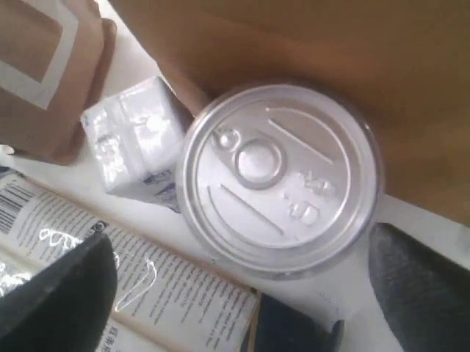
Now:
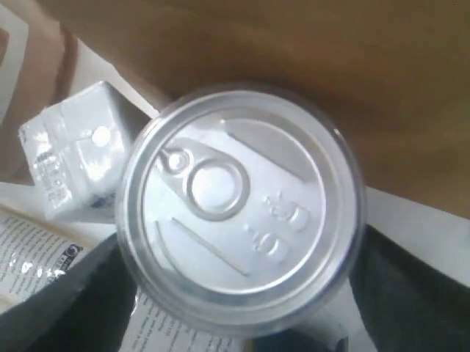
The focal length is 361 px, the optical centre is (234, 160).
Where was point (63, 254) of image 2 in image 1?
[91, 228]
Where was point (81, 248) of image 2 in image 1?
[107, 224]
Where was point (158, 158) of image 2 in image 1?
[211, 136]
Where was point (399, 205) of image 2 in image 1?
[398, 209]
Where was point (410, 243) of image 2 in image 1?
hidden
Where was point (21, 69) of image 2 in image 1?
[69, 60]
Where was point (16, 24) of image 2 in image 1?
[68, 20]
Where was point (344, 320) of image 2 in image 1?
[341, 307]
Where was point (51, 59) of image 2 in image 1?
[92, 53]
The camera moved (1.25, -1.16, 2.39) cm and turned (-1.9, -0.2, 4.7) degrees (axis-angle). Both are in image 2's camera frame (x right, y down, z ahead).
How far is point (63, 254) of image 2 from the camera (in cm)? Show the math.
Match in image 1: (91, 228)
Lens distortion: small
With the camera's turn undone = (91, 228) rotated by (1.9, 0.2, -4.7) degrees = (99, 227)
Shift in x = 99 − 63 = 36 px
Pixels from centre = 99 − 234 = -135 px
Depth = (focal length × move right − pixels from centre × move ahead) / shift = (361 × 1.25 − (-135) × 2.39) / 36 = (451.25 − (-322.65)) / 36 = 773.9 / 36 = 21.5 cm
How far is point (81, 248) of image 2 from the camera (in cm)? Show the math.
Match in image 1: (107, 224)
Lens distortion: small
With the camera's turn undone = (107, 224) rotated by (1.9, 0.2, -4.7) degrees = (114, 222)
Shift in x = 114 − 81 = 33 px
Pixels from centre = 114 − 234 = -120 px
Depth = (focal length × move right − pixels from centre × move ahead) / shift = (361 × 1.25 − (-120) × 2.39) / 33 = (451.25 − (-286.8)) / 33 = 738.05 / 33 = 22.4 cm
